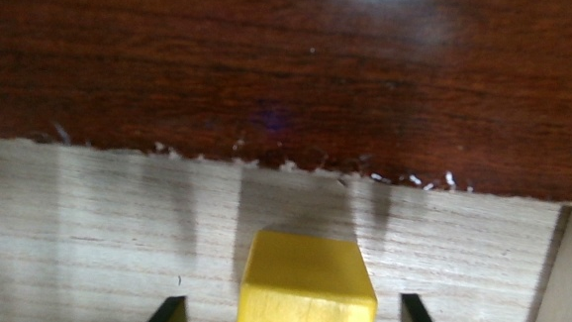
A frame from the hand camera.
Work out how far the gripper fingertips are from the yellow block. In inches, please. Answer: 1.4 inches in a straight line.
